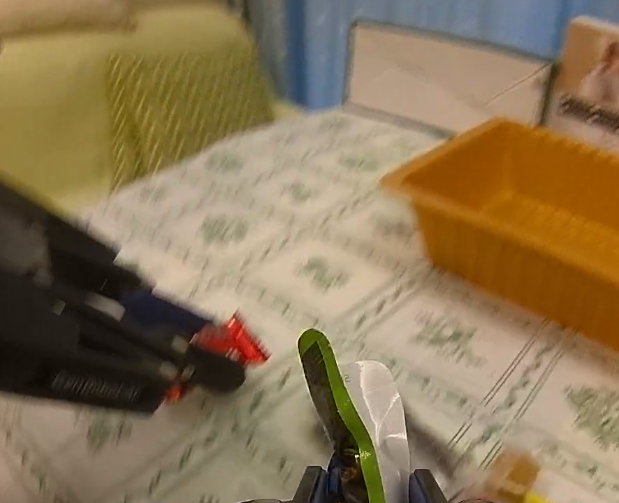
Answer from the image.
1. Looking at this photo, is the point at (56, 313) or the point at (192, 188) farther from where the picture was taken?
The point at (192, 188)
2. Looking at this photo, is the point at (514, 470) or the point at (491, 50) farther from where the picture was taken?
The point at (491, 50)
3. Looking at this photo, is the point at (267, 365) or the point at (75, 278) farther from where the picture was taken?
The point at (267, 365)
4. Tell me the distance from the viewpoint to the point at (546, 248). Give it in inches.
Around 10.7 inches
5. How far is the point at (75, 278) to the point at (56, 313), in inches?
Around 3.2 inches
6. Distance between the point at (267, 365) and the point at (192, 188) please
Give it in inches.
Around 9.8 inches
